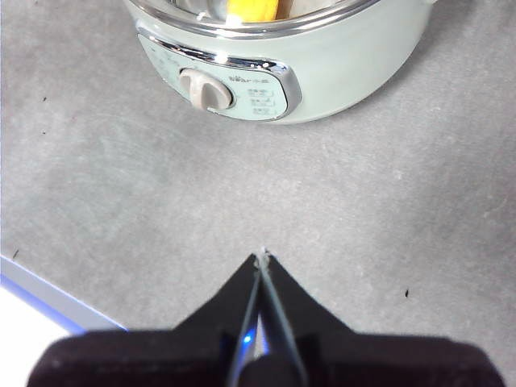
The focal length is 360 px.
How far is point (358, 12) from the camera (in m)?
0.200
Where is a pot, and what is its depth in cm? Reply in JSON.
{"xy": [355, 56], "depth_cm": 23.7}
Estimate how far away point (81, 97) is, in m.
0.375
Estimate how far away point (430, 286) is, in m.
0.284
